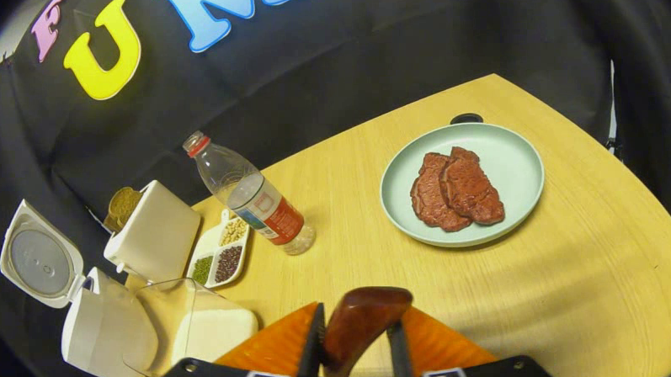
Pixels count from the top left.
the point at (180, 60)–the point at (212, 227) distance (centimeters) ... 49
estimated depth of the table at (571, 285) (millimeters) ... 172
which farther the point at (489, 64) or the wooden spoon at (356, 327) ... point at (489, 64)
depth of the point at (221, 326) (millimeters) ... 268
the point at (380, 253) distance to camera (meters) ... 0.33
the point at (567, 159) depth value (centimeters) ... 27
